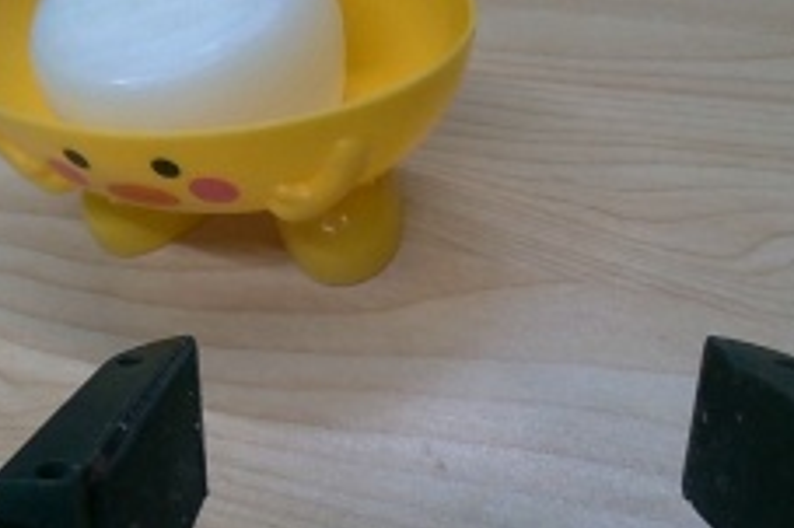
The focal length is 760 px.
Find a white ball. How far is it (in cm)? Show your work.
Pixel: (187, 36)
Edges: (33, 36), (341, 36)
Apparent size = 341 - 33 = 308 px
Actual size ≈ 6.3 cm
Depth = focal length × actual size / apparent size = 760 × 6.3 / 308 = 15.5 cm
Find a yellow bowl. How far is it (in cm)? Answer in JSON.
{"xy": [299, 169], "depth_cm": 14.8}
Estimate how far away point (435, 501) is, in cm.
15.4
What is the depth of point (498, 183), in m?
0.197
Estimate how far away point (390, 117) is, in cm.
14.2
